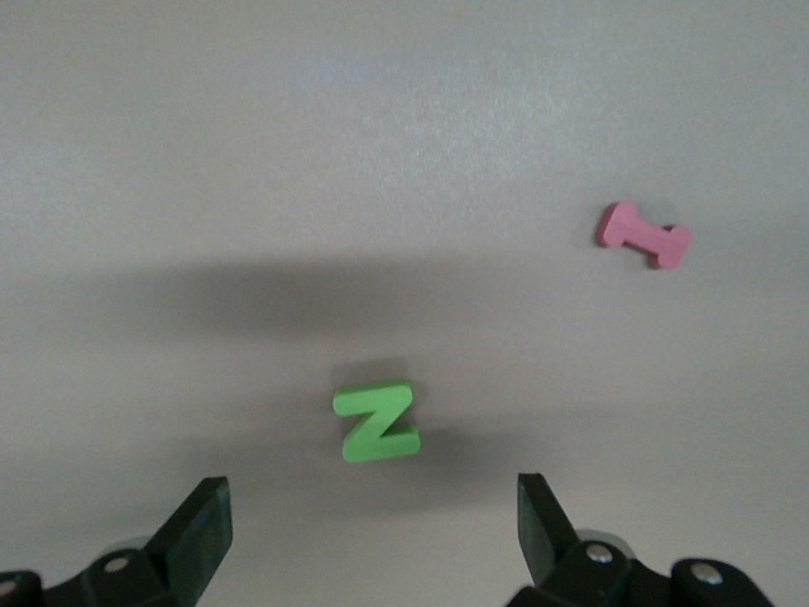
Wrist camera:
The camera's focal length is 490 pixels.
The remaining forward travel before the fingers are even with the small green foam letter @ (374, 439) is 3.0cm.
